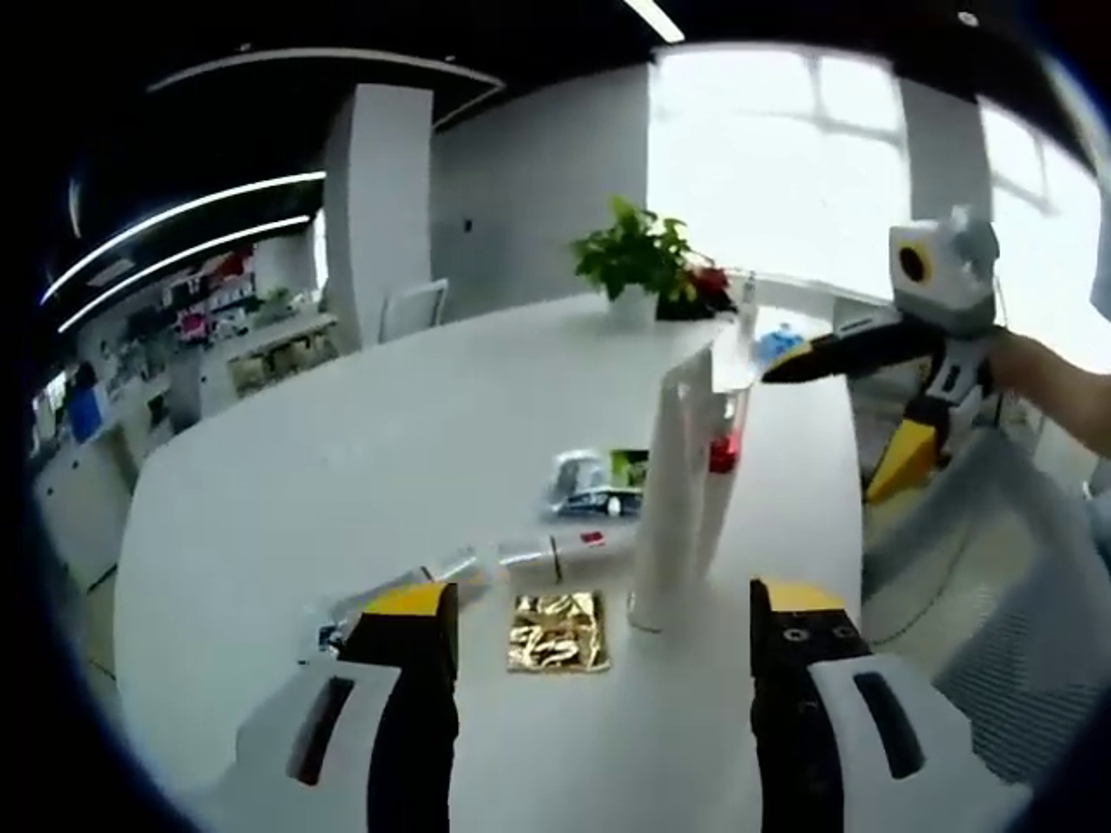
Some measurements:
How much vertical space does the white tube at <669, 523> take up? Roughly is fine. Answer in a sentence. It stands 180 millimeters high.
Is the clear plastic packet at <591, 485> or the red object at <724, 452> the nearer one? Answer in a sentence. The red object is closer.
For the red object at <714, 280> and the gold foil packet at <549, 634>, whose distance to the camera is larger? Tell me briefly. Farther: the red object
